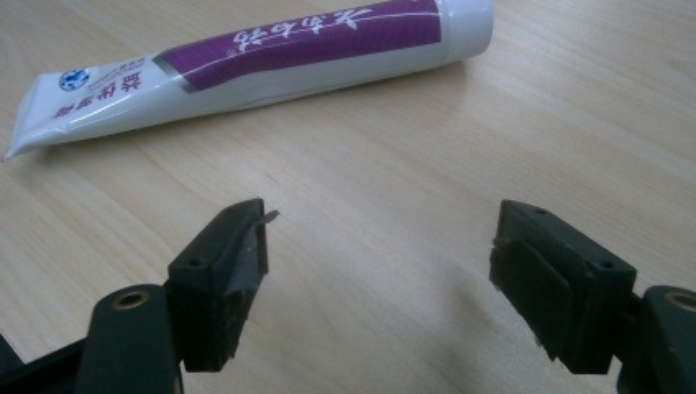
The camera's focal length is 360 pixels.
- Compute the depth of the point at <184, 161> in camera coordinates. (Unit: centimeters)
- Close to 15.0cm.
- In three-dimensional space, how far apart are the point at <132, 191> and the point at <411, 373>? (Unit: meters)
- My estimate is 0.126m.
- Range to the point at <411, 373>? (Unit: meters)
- It's 0.113m away.
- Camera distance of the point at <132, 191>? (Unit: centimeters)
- That's 14.4cm.
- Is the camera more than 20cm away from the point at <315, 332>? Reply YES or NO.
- NO.
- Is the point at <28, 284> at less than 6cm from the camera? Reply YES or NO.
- NO.
